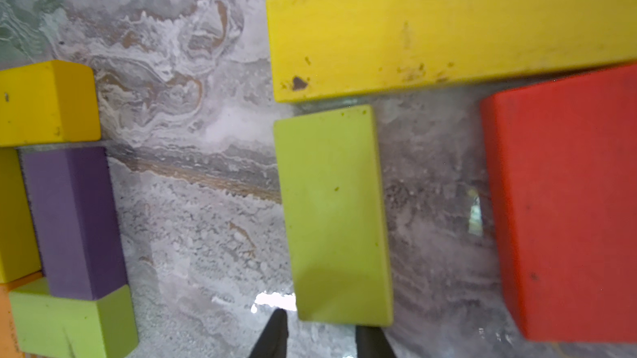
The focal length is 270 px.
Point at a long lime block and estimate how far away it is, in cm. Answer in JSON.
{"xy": [73, 327], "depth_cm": 12.1}
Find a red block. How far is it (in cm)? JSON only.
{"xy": [577, 203], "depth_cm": 6.3}
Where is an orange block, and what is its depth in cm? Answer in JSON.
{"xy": [10, 352], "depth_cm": 13.9}
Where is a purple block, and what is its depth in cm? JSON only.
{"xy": [73, 222], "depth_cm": 11.2}
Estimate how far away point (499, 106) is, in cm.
6.5
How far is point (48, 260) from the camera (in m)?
0.12
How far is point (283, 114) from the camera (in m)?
0.10
